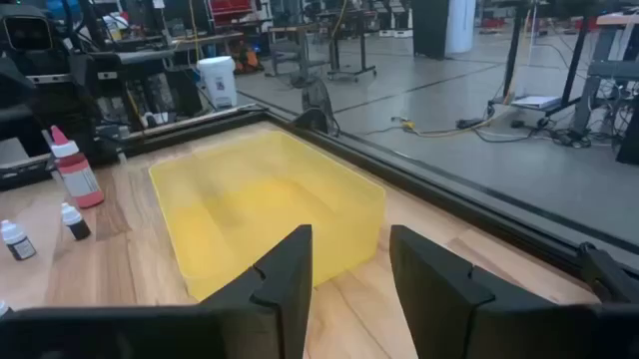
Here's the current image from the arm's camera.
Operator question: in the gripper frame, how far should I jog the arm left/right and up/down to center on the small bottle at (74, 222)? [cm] It's 30.9 centimetres to the left and 12.7 centimetres down.
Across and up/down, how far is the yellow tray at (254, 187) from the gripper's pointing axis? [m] The sideways and vertical offset from the gripper's axis to the yellow tray at (254, 187) is 0.109 metres to the left and 0.120 metres down.
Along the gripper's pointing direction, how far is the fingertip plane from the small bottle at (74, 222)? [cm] 24.7 centimetres ahead.
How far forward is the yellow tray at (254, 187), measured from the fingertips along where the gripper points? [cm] 34.3 centimetres more.
